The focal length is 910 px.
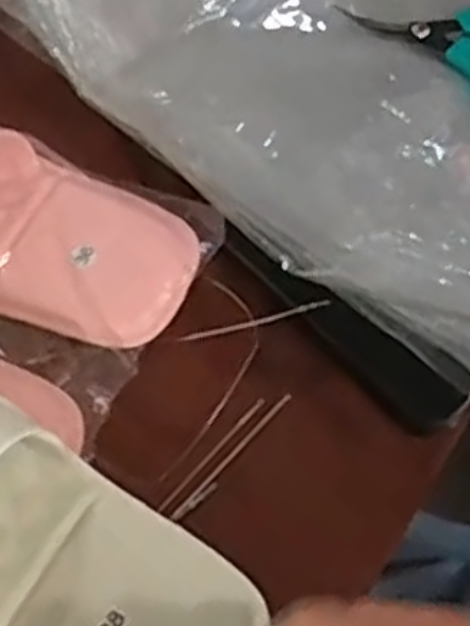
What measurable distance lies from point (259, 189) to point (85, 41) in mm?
128

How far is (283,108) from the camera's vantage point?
465 millimetres

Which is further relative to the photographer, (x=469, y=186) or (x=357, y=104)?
(x=357, y=104)

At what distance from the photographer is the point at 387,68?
48.4 centimetres

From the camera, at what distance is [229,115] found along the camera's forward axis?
463 millimetres

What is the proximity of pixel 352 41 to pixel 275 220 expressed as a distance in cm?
14.8

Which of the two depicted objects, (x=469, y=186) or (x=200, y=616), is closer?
(x=200, y=616)

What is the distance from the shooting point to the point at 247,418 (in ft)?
1.38

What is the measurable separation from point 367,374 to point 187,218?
0.399ft

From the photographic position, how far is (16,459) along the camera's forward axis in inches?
15.68

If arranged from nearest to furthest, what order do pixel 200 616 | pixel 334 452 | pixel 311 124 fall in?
pixel 200 616
pixel 334 452
pixel 311 124

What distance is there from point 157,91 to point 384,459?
21.6 cm

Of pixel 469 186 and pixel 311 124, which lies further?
pixel 311 124

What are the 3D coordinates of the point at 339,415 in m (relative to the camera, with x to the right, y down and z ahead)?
(0.048, 0.045, 0.419)

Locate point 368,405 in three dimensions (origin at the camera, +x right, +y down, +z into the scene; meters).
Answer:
(0.061, 0.041, 0.420)

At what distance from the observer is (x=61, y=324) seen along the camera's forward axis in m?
0.44

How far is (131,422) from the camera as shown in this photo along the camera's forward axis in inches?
17.58

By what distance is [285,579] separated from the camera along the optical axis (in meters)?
0.37

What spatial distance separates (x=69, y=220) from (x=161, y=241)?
4.9 centimetres

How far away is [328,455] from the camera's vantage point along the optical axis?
410 mm

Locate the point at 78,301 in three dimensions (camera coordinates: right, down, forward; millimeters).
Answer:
(-75, -6, 445)

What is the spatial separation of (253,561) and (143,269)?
145 mm

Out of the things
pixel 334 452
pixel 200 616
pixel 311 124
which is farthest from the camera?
pixel 311 124
